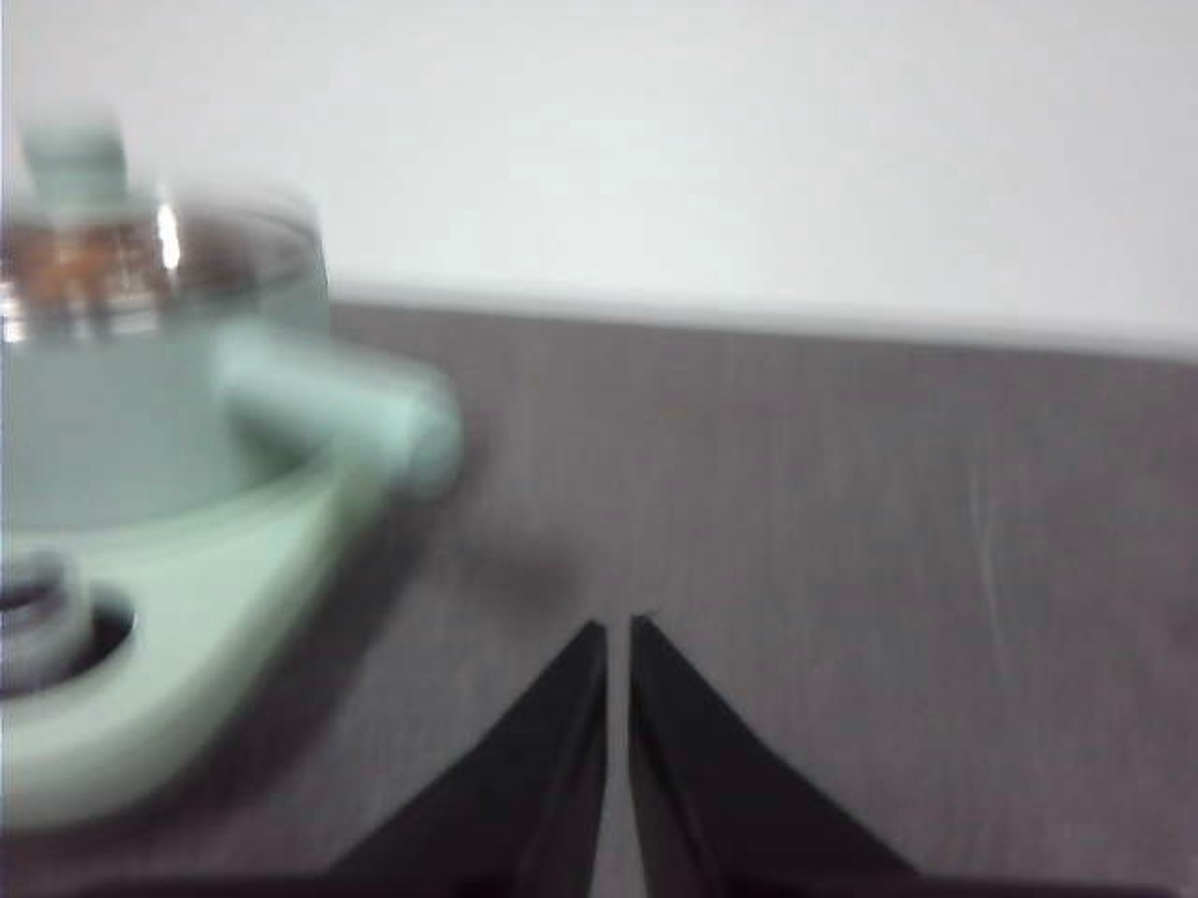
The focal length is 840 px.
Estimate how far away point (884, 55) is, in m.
0.628
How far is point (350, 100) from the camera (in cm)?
68.1
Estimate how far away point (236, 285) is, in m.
0.275
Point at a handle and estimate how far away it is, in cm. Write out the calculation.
Position in the image: (306, 388)
Opposite edges: (217, 351), (462, 446)
Size in the image = √((462 - 217)² + (446 - 351)²) = 263 px
Real size ≈ 8.9 cm
Depth = focal length × real size / size in the image = 840 × 8.9 / 263 = 28.4 cm
